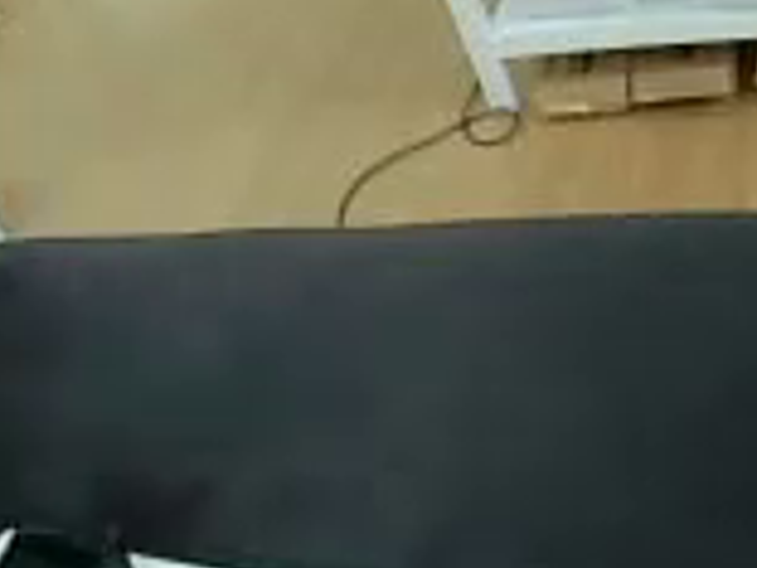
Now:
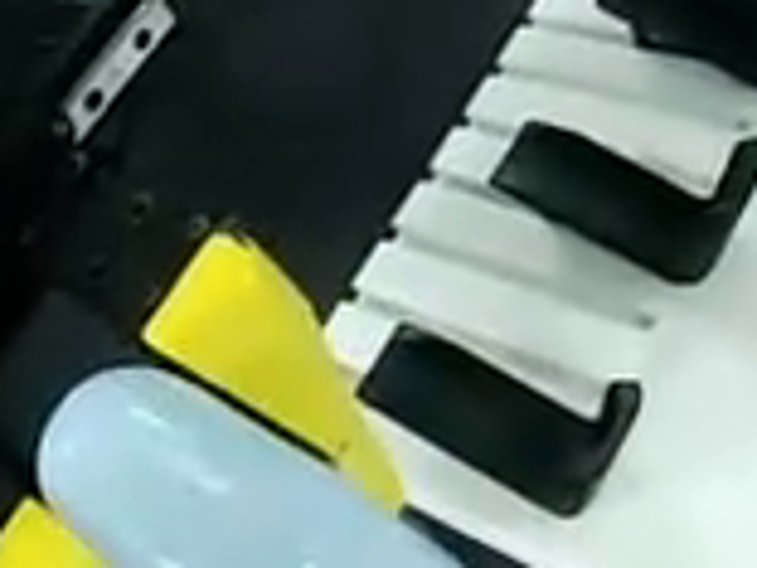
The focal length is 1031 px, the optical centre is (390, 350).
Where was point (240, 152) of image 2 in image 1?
out of view
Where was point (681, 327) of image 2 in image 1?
out of view
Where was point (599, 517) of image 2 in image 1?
out of view
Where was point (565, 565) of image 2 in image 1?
out of view
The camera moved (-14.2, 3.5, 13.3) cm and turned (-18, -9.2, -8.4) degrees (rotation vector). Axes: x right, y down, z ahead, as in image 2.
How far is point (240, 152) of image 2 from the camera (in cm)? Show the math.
Same point in image 1: out of view, so can't triangulate
Estimated depth ≈ 32.3 cm
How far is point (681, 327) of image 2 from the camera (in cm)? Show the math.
Same point in image 1: out of view, so can't triangulate
Estimated depth ≈ 22.1 cm
